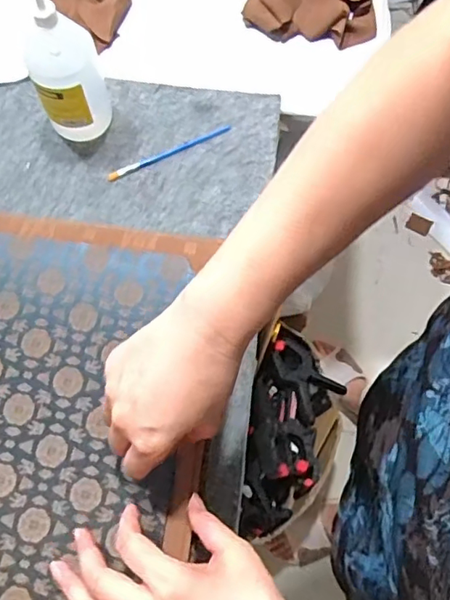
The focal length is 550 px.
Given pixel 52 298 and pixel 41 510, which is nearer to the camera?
pixel 41 510

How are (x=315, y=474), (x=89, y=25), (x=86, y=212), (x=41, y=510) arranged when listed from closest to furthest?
(x=41, y=510) < (x=86, y=212) < (x=89, y=25) < (x=315, y=474)

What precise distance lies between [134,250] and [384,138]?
25.3 centimetres

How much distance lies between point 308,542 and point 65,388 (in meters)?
0.932

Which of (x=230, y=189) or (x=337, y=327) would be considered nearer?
(x=230, y=189)

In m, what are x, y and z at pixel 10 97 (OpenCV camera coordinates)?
(-0.282, -0.266, 0.715)

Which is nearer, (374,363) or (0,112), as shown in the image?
(0,112)

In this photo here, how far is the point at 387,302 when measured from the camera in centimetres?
140.0

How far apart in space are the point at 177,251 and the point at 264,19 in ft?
1.480

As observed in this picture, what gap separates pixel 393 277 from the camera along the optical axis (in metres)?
1.411

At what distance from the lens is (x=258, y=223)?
327 mm

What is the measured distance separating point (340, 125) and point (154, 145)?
42.5 cm

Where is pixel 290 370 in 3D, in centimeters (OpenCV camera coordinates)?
(12.8, 13.8, 108.3)

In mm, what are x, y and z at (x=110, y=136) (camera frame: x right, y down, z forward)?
(-147, -210, 701)

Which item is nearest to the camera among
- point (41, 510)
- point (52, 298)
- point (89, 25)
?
point (41, 510)

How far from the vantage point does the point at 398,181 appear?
31.7 centimetres

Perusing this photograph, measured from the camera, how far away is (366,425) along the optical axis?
0.482 metres

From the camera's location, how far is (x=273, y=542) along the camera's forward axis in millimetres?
1209

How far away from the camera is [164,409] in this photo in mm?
354

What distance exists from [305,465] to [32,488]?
685 millimetres

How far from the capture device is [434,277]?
1.427 metres

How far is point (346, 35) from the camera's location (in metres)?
0.753

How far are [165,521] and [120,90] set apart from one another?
1.786 ft
